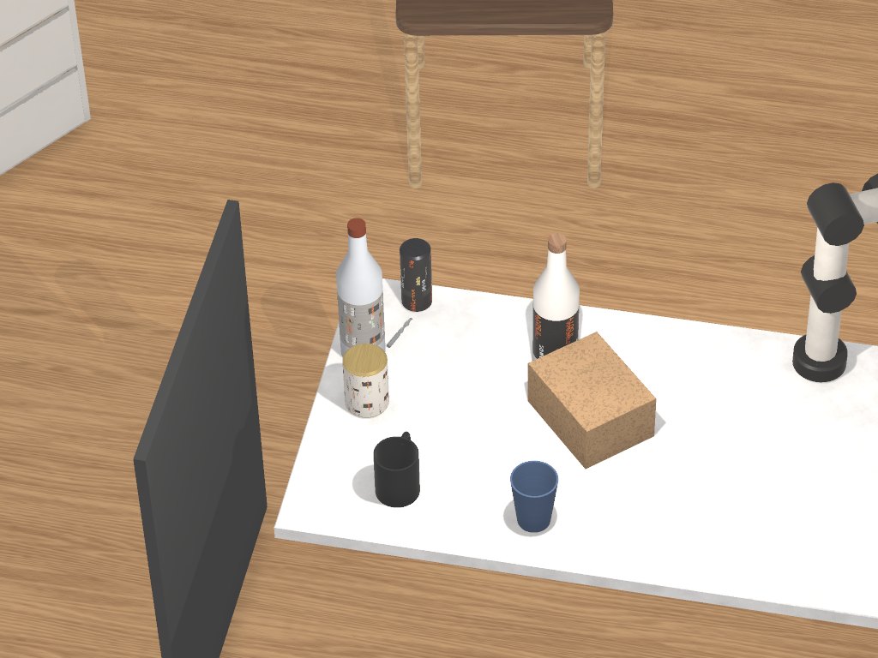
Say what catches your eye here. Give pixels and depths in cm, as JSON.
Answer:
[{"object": "can", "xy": [365, 379], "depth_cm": 480.7}]

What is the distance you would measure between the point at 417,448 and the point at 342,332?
309mm

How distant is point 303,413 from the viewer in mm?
5815

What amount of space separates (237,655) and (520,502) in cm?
96.6

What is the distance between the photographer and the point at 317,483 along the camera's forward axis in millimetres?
4784

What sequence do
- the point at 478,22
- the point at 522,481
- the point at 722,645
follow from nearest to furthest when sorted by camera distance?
the point at 522,481
the point at 722,645
the point at 478,22

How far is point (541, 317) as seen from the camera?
4826mm

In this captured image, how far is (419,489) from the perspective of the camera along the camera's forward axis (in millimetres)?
4762

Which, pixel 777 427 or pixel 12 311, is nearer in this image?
pixel 777 427

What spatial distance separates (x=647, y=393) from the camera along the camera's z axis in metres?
4.779

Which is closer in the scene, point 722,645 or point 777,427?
point 777,427

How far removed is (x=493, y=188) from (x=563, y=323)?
4.752 feet

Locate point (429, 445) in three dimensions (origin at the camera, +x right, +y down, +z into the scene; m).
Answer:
(-0.016, 0.191, 4.837)

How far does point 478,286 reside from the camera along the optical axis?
604.5 cm

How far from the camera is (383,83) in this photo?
21.246ft

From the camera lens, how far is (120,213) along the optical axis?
6209 mm

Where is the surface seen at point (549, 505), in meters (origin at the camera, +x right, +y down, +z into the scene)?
(0.175, 0.280, 4.658)

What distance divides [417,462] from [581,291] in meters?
1.397
